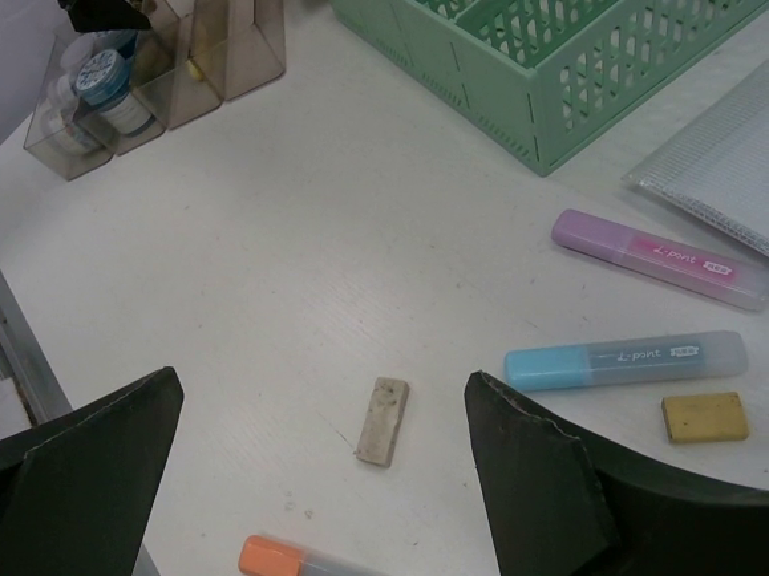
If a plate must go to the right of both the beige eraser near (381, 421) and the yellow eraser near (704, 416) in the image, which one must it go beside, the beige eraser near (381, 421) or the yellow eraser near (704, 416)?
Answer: the yellow eraser
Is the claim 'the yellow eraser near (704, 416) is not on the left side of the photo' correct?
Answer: yes
